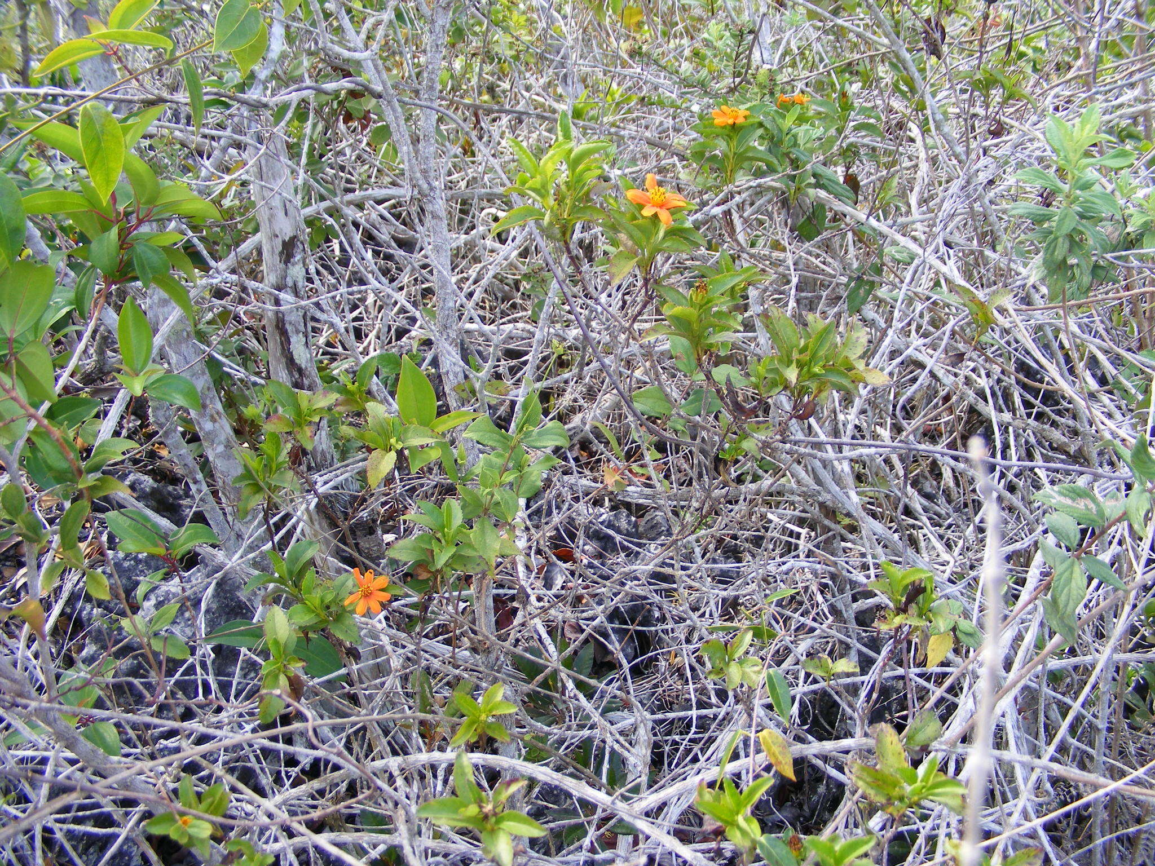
Let's figure out how wide the green leaf at column 102, row 148 is.
29 millimetres
What is the longest measurement of the green leaf at column 102, row 148?
65 millimetres
Give me the depth of the green leaf at column 102, row 148.
589 millimetres
